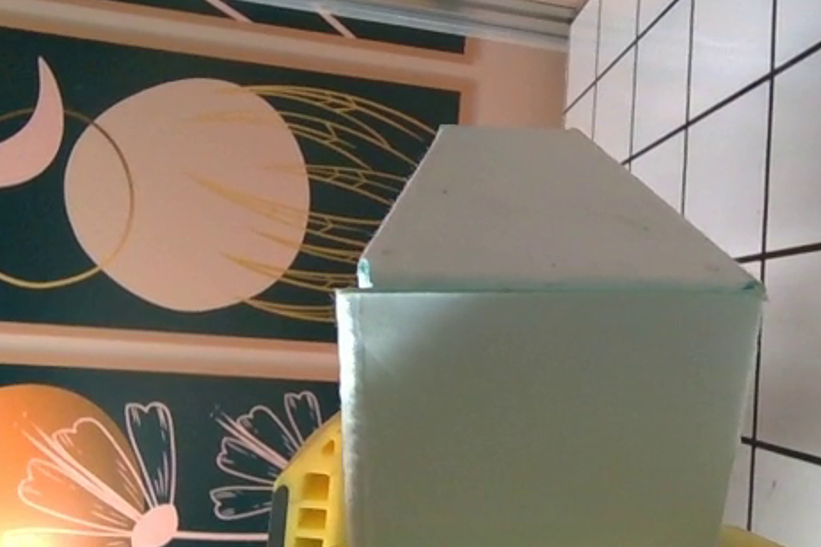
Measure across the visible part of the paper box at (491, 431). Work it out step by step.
True span ≈ 4.0 cm
Endpoints: (345, 431), (738, 431)
Apparent span = 738 - 345 = 393 px
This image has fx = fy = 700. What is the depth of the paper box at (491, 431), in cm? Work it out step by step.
Depth = focal length * true span / apparent span = 700 * 4.0 / 393 = 7.1 cm
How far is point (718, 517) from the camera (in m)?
0.08
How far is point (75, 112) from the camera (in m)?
0.74
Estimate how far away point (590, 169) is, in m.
0.12
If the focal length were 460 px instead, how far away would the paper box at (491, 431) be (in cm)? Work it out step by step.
Depth = focal length * true span / apparent span = 460 * 4.0 / 393 = 4.7 cm
